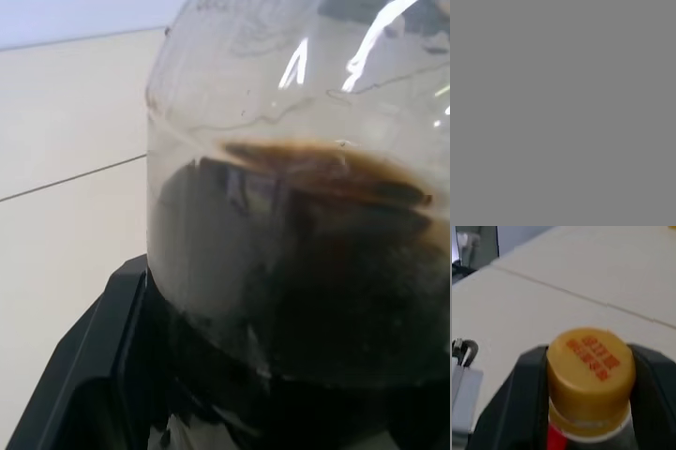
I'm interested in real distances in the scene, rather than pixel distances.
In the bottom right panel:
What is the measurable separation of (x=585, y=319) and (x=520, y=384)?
0.309m

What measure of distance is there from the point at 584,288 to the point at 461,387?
363mm

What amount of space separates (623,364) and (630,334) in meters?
0.251

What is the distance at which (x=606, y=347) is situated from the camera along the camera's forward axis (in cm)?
8.8

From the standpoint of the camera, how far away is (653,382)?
7.3 cm

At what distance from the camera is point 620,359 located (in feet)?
0.278

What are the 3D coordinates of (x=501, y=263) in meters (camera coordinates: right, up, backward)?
(-0.144, 0.173, -0.651)

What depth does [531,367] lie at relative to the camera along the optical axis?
7.8cm

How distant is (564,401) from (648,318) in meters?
0.280

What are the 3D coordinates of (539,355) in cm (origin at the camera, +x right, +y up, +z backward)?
(-0.7, -0.5, -8.6)

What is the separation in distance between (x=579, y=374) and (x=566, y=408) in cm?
1.1

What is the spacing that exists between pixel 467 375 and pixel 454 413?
0.053 ft

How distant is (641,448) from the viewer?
82mm

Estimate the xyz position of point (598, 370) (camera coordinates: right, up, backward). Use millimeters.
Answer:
(10, -9, -81)

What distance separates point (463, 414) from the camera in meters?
0.091

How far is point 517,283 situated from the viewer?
0.528 m

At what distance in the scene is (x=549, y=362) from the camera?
0.085 meters

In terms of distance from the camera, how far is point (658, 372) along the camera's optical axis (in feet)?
0.248
